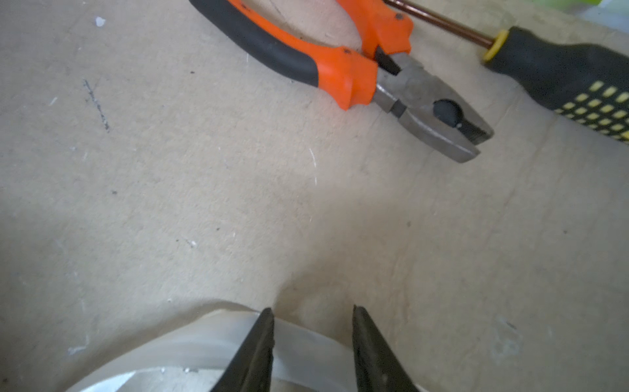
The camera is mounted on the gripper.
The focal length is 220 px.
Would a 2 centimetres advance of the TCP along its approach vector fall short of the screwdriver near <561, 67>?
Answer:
Yes
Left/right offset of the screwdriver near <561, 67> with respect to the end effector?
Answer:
116 millimetres right
